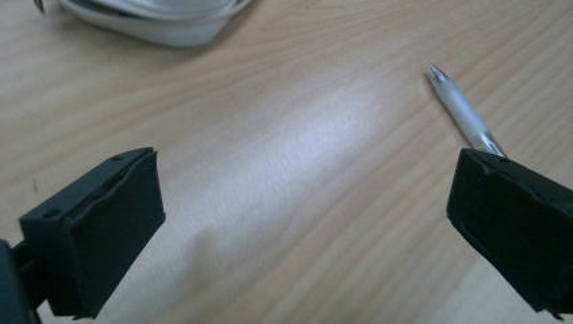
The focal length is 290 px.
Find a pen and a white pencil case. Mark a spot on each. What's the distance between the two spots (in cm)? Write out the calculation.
Pen: at (472, 124), depth ≈ 16.7 cm
White pencil case: at (172, 23), depth ≈ 16.2 cm
Gap in the image plane ≈ 17.9 cm
Depth gap = 16.7 - 16.2 = 0.5 cm
Straight-line distance = sqrt(gap in the image plane^2 + depth gap^2) = sqrt(17.9^2 + 0.5^2) = 17.9 cm
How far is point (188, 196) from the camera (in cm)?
14.0
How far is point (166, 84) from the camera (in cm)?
16.4
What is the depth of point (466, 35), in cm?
21.0
